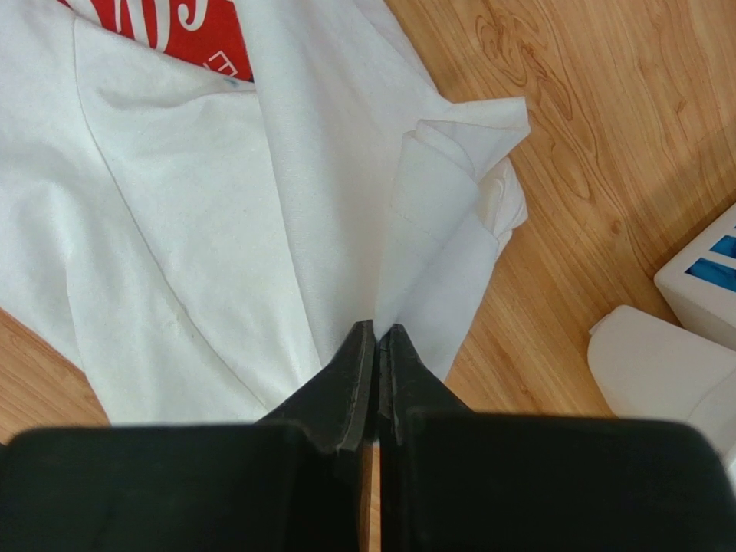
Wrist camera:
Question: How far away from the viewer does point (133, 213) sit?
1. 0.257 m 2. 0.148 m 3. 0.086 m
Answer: 1

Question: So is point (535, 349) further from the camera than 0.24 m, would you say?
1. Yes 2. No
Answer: 1

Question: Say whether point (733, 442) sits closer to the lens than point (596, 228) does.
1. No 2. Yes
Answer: 2

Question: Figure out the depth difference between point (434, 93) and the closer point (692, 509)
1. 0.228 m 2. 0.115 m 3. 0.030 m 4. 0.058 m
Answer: 1

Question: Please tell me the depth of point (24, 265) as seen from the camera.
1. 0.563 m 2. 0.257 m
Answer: 2

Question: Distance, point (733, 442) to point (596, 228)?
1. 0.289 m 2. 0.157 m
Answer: 2

